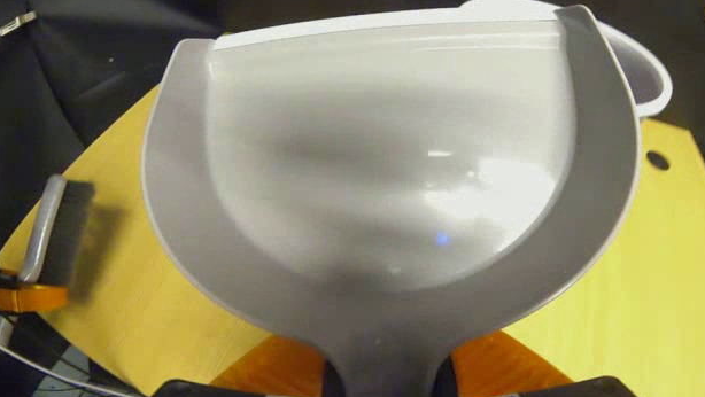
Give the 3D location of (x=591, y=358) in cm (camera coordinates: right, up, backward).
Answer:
(23.9, -20.4, -29.0)

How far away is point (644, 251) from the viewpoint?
0.357 metres

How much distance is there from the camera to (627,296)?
326 millimetres

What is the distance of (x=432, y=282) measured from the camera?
13.4cm

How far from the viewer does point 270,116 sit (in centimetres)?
15.4

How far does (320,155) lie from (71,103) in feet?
3.052

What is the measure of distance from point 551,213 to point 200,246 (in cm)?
13.3

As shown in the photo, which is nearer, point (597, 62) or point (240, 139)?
point (597, 62)

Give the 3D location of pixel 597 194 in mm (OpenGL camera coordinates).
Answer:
(88, -2, -112)

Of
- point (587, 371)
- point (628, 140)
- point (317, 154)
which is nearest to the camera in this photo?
point (628, 140)

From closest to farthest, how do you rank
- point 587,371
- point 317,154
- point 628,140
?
point 628,140
point 317,154
point 587,371

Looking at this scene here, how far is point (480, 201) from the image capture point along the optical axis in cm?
13.5

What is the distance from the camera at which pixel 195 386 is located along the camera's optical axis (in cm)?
7.7

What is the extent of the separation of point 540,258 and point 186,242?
0.420 feet

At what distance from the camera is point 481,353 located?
0.101 m

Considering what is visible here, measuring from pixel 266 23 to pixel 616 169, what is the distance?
0.726 metres

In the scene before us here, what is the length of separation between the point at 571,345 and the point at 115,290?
52.0 centimetres

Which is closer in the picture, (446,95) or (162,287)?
(446,95)

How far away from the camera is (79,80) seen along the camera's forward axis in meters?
0.678

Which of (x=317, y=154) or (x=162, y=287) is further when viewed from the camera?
(x=162, y=287)

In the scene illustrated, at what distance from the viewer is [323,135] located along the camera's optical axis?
0.493 ft

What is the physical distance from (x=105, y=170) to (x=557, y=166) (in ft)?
2.002

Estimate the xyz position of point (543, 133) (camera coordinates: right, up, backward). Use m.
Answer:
(0.076, 0.027, -0.130)
